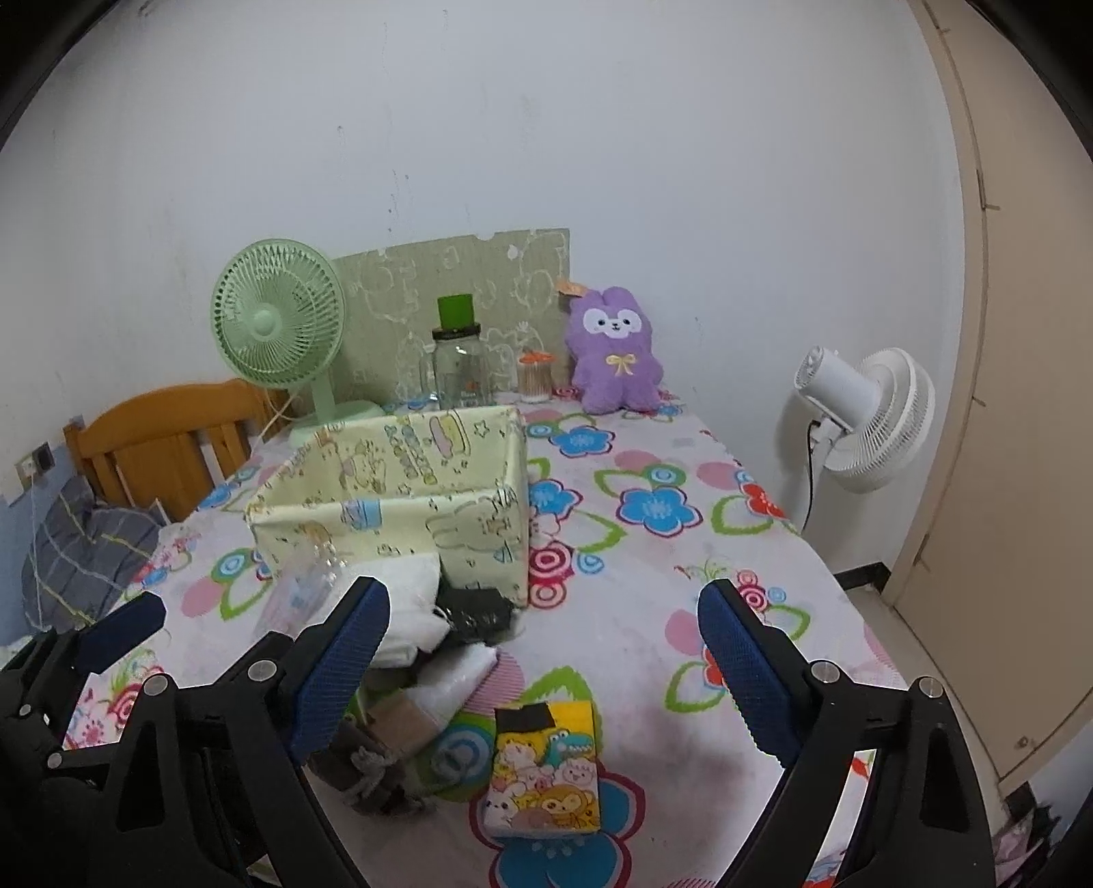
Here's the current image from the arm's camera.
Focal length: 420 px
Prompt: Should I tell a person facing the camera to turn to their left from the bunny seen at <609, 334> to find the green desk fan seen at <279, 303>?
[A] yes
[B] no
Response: B

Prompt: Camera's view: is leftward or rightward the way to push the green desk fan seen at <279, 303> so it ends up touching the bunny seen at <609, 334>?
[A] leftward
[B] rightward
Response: B

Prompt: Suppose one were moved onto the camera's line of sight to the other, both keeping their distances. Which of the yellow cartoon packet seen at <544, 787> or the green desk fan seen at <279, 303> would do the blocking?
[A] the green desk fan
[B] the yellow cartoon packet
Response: B

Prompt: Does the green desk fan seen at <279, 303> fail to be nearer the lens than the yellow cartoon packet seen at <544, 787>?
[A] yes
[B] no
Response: A

